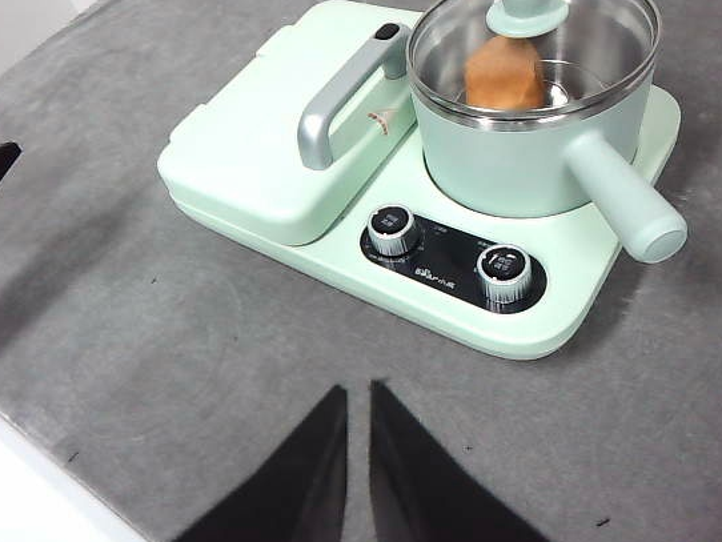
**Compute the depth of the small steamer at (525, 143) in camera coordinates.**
36.1 cm.

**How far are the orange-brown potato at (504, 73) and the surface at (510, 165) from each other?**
6.2 cm.

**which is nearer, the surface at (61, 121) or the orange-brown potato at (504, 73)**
The orange-brown potato at (504, 73).

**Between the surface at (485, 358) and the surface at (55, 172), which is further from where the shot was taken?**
The surface at (55, 172).

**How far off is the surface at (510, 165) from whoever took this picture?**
37.8 cm.

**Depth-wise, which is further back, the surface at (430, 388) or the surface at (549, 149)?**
The surface at (430, 388).

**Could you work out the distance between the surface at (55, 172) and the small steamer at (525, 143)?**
52.9 cm.

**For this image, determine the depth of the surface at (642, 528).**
34.1 cm.

